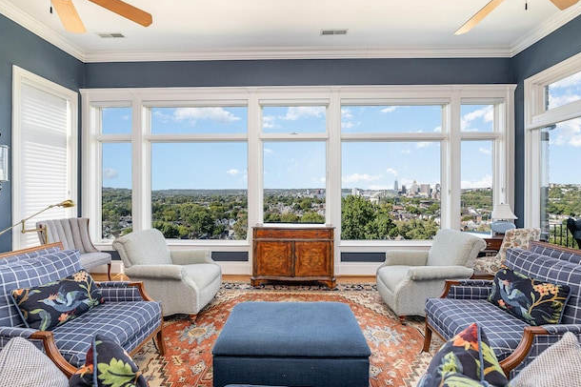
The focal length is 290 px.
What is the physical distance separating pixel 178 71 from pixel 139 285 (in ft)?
11.4

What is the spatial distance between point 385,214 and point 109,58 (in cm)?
493

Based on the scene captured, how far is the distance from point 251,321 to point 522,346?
159 cm

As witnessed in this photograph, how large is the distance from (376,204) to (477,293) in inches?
93.6

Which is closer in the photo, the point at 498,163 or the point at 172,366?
the point at 172,366

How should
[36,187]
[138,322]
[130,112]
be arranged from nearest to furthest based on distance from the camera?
[138,322], [36,187], [130,112]

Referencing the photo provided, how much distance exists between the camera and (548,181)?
388 centimetres

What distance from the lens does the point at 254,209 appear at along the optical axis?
4537 millimetres

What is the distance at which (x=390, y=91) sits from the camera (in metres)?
4.40

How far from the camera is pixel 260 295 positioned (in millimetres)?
3714

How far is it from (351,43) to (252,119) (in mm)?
1817

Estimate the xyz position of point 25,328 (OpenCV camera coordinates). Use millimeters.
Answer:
(-1545, 786, 1736)

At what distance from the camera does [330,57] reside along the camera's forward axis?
4412 millimetres

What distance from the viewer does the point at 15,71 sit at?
3581 millimetres

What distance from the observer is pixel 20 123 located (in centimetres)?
367

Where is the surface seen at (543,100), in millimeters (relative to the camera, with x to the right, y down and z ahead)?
(3478, -1275, 3973)

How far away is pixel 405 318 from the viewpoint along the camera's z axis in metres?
2.93

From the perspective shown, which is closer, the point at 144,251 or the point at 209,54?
the point at 144,251

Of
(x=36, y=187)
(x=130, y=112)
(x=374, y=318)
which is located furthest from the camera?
(x=130, y=112)

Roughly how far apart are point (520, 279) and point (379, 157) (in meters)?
2.86

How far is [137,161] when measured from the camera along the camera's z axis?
15.1 ft

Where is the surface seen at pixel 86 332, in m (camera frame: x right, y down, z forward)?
(-1.23, 0.84, 1.79)
